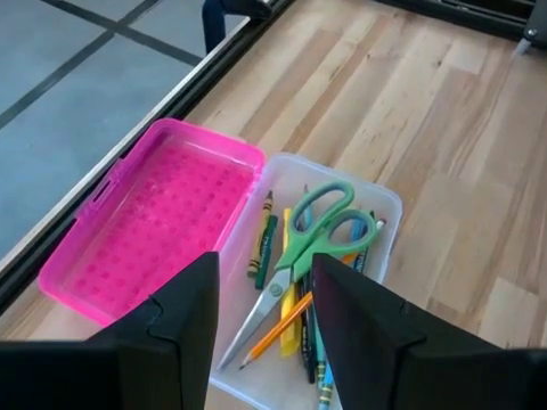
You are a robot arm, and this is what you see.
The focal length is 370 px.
end effector to the green crayon near column 264, row 237 axial ... 232 millimeters
end effector lateral offset to the open pink lid near column 155, row 216 ... left by 96 millimeters
camera-to-open pink lid near column 155, row 216 distance ... 381 millimeters
